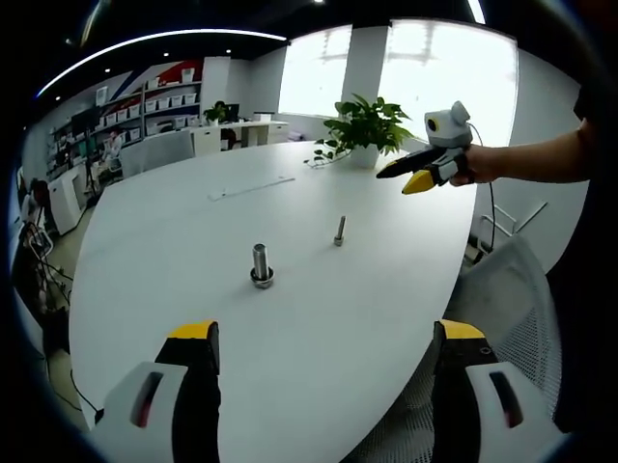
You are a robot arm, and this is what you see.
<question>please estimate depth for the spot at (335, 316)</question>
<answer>The distance from the camera to the spot at (335, 316) is 25.7 cm.</answer>
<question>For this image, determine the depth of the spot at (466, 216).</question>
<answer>From the viewpoint of this photo, the spot at (466, 216) is 64.3 cm away.</answer>
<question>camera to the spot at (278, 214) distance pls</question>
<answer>The scene depth at the spot at (278, 214) is 45.9 cm.</answer>
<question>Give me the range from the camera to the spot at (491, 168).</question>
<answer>The picture puts the spot at (491, 168) at a depth of 23.5 cm.</answer>
